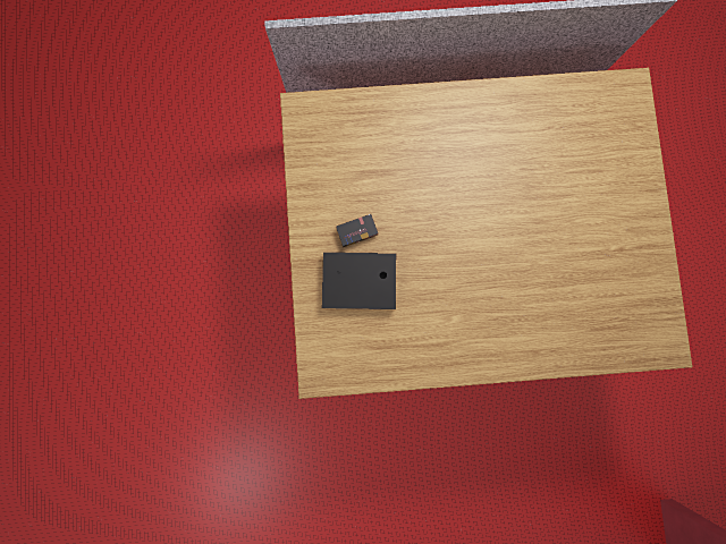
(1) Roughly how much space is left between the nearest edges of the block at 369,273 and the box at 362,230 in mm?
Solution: 17 mm
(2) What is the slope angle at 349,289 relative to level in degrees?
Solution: 0°
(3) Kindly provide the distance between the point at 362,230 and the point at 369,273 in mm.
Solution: 115 mm
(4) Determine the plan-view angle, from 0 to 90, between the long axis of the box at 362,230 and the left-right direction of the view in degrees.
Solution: 20°
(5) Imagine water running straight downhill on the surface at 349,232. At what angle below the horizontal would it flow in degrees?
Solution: 0°
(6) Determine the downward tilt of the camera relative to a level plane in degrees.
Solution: 84°
